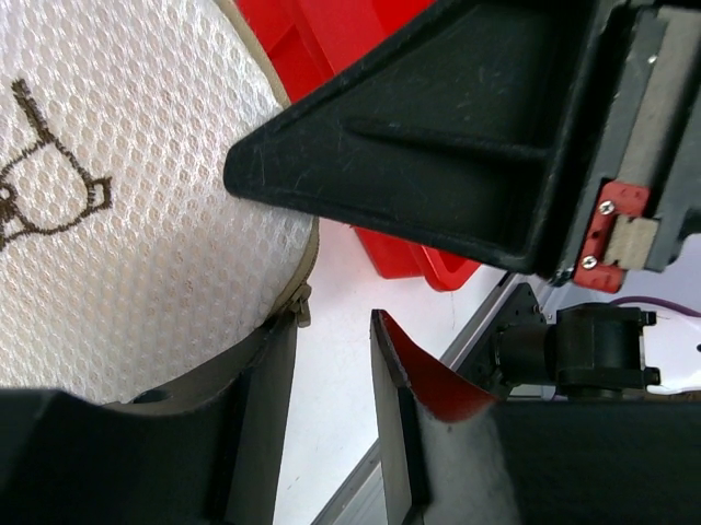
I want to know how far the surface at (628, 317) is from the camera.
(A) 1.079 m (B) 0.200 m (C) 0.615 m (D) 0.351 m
D
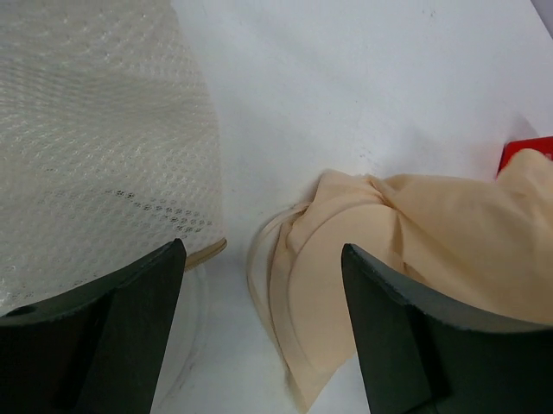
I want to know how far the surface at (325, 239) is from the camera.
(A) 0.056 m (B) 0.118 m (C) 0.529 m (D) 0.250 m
D
